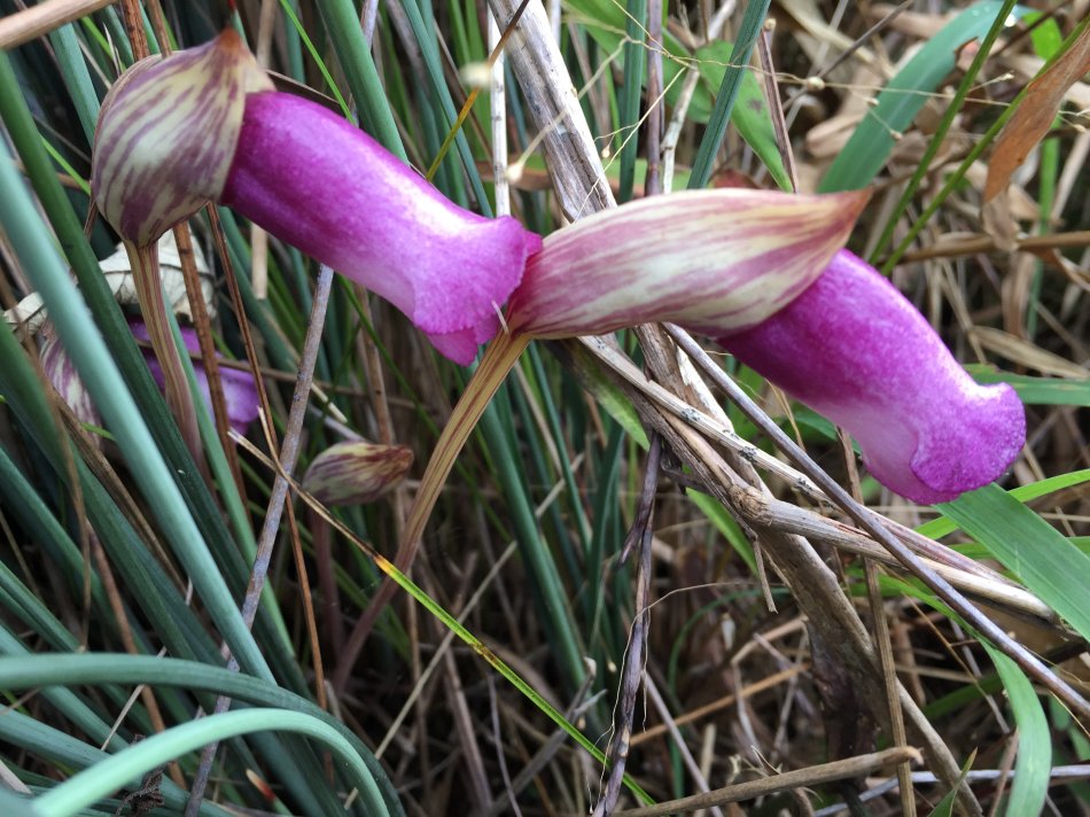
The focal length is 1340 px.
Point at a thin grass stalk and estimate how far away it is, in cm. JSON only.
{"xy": [454, 627], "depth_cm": 13.5}
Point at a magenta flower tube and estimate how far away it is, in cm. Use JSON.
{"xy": [298, 188], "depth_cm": 10.9}
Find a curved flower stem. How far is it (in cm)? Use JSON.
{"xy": [436, 480], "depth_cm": 12.7}
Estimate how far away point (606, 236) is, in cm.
10.8
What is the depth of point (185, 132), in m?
0.106
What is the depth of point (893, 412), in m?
0.111
